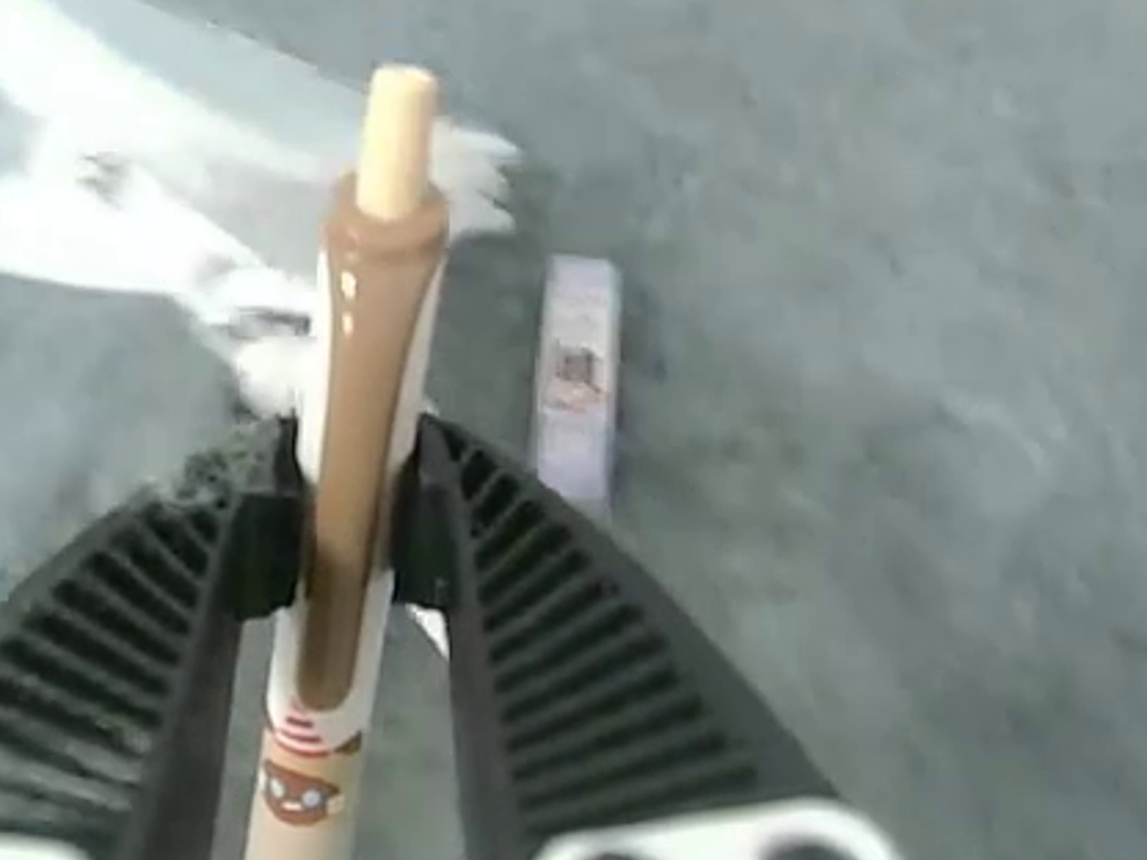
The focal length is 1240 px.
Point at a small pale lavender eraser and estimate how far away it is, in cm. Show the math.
Location: (580, 315)
Opposite edges: (536, 381), (616, 385)
Size in pixels = sqrt((616 - 536)^2 + (385 - 381)^2) = 80 px
Actual size ≈ 2.0 cm
Depth = focal length * actual size / size in pixels = 1240 * 2.0 / 80 = 31.0 cm
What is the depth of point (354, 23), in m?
0.434
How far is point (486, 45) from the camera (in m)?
0.419
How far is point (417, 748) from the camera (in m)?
0.281
